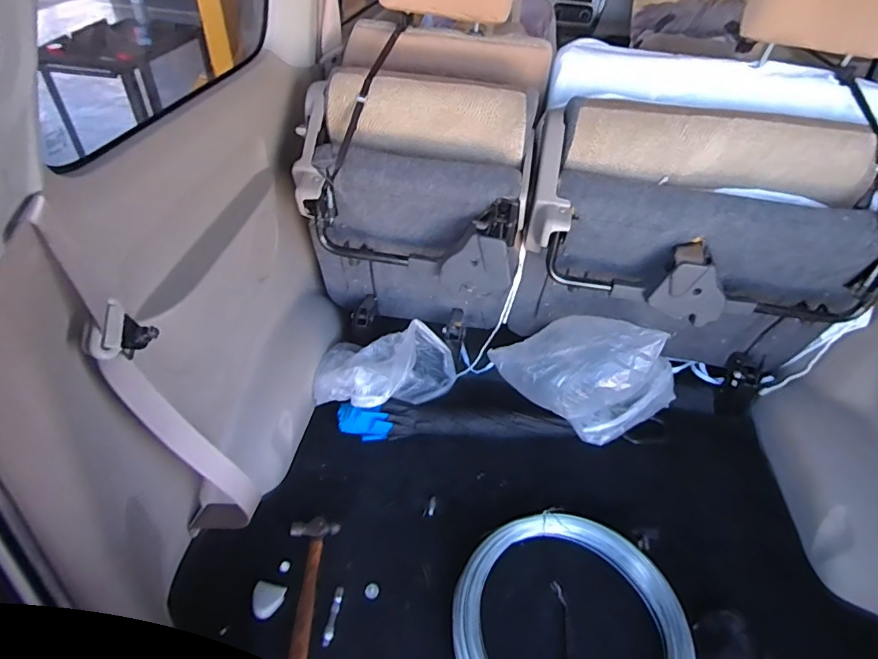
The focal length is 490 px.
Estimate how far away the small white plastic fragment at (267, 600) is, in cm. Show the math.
Endpoints: (272, 583), (261, 620)
Real size ≈ 7.0 cm
Apparent size = sqrt((272 - 261)^2 + (620 - 583)^2) = 39 px
Depth = focal length * real size / apparent size = 490 * 7.0 / 39 = 87.9 cm
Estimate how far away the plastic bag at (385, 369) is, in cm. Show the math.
Endpoints: (312, 397), (451, 353)
Real size ≈ 35.7 cm
Apparent size = sqrt((451 - 312)^2 + (397 - 353)^2) = 146 px
Depth = focal length * real size / apparent size = 490 * 35.7 / 146 = 119.8 cm
